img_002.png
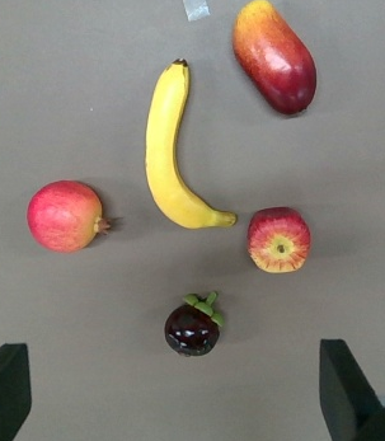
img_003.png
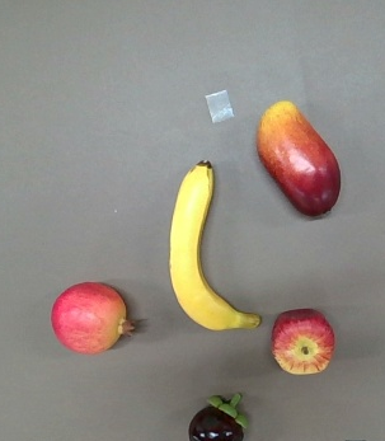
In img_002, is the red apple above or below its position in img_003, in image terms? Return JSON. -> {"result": "above"}
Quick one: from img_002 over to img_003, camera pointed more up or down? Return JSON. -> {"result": "up"}
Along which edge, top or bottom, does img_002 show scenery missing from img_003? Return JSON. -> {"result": "bottom"}
